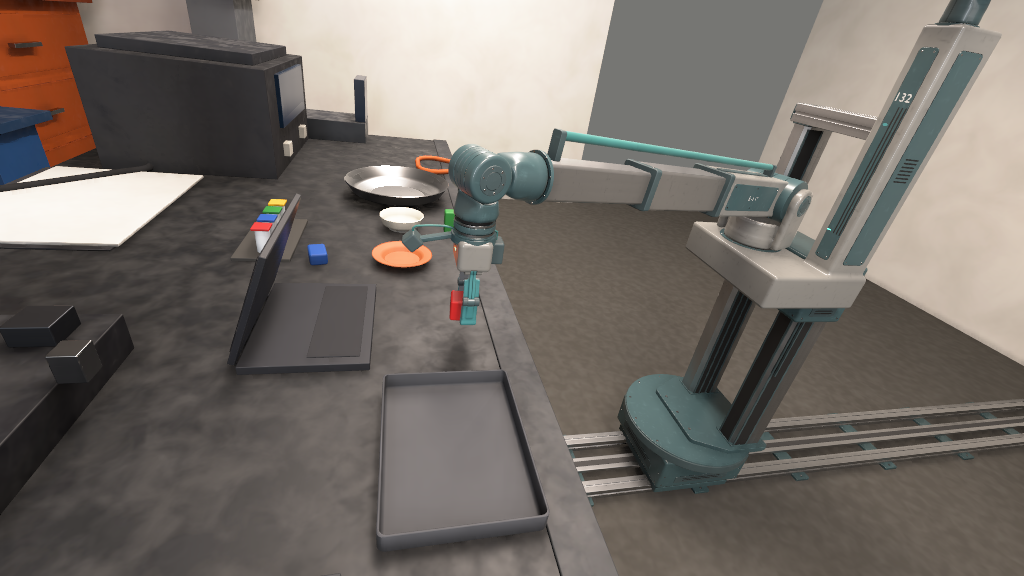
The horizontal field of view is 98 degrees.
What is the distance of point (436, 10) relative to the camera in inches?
129.98

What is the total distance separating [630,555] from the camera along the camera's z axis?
4.454ft

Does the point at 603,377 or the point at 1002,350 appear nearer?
the point at 603,377

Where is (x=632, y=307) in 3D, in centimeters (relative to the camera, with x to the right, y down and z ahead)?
(72.8, 11.8, 269.7)

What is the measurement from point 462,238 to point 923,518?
2061 millimetres

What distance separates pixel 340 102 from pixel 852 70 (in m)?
4.227

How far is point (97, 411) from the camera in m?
0.547

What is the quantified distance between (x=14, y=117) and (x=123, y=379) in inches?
91.03

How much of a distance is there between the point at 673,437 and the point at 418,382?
3.687ft

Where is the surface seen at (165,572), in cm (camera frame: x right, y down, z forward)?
(-31.6, 26.0, 40.7)

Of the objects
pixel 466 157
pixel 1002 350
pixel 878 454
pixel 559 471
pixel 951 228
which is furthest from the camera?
pixel 951 228

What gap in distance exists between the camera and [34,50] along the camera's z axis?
2.386m

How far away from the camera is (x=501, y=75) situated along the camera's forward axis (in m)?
3.620

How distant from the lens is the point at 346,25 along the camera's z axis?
10.598 ft

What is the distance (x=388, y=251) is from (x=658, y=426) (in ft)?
3.537

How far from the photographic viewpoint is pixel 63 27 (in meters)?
2.592

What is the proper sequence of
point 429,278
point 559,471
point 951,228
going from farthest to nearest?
point 951,228, point 429,278, point 559,471

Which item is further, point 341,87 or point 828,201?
point 828,201

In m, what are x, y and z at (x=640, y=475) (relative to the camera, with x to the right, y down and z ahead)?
(0.453, 0.661, 1.573)

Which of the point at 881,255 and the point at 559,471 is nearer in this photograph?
the point at 559,471

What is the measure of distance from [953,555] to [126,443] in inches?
90.34

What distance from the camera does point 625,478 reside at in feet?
5.095

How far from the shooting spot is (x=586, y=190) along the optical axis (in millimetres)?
732
